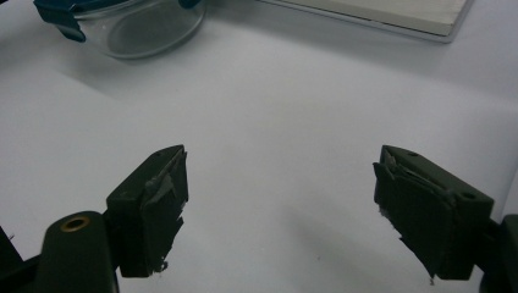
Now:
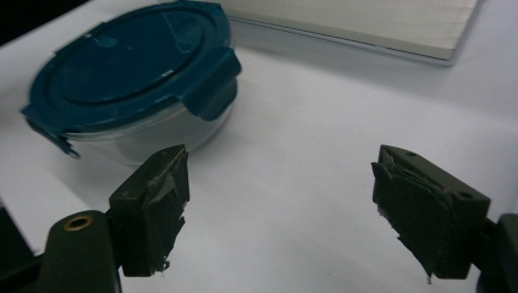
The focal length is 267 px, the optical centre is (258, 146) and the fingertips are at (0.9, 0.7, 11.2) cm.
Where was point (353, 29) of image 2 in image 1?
[348, 3]
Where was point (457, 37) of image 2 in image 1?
[457, 11]
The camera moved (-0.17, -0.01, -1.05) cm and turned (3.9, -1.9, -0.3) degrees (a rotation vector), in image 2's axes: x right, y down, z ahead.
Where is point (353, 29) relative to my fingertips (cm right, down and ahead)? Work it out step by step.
Match in image 1: (348, 3)
Lens distortion: small
With the camera's turn undone = (348, 3) rotated by (-3.9, 1.9, 0.3) degrees = (355, 25)
Disparity in y = 25 - 29 = -4 px, too small to triangulate
Depth by eye: about 24.8 cm
Right of the camera = (x - centre x) * depth / focal length = (353 - 258) * 24.8 / 267 = 8.8 cm
Down from the camera = (y - centre y) * depth / focal length = (29 - 146) * 24.8 / 267 = -10.9 cm
Offset = (right, down, depth) - fingertips = (8.8, -10.9, 24.8) - (0.9, 0.7, 11.2) = (7.9, -11.6, 13.6) cm
Between the fingers? no
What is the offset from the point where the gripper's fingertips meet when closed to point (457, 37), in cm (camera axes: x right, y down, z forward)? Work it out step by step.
Match in image 1: (457, 11)
Lens distortion: small
With the camera's turn undone = (457, 11) rotated by (-3.9, 1.9, 0.3) degrees = (465, 31)
Disparity in x = 465 - 457 = 8 px, too small to triangulate
Depth by eye: about 21.7 cm
Right of the camera: about 16.4 cm
Down from the camera: about -9.0 cm
Offset = (right, down, depth) - fingertips = (16.4, -9.0, 21.7) - (0.9, 0.7, 11.2) = (15.5, -9.7, 10.5) cm
Between the fingers? no
